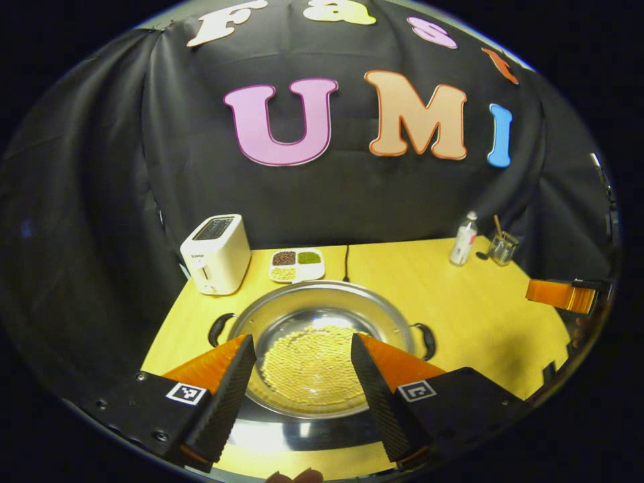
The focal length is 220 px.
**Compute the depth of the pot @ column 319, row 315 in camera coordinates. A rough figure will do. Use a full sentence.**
The image puts the pot @ column 319, row 315 at a depth of 0.37 m.

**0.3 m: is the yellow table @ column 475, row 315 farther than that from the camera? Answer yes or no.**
Yes

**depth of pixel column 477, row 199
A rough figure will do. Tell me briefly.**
The depth of pixel column 477, row 199 is 0.62 m.

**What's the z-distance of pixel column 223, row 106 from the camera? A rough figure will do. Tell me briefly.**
Pixel column 223, row 106 sits 0.43 m from the camera.

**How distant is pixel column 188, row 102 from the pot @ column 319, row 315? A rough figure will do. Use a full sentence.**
The distance from the pot @ column 319, row 315 to pixel column 188, row 102 is 0.72 m.

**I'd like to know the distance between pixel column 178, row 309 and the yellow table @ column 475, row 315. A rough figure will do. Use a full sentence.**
The distance of pixel column 178, row 309 from the yellow table @ column 475, row 315 is about 0.74 m.

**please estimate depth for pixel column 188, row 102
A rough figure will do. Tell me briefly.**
Pixel column 188, row 102 is at a depth of 0.40 m.

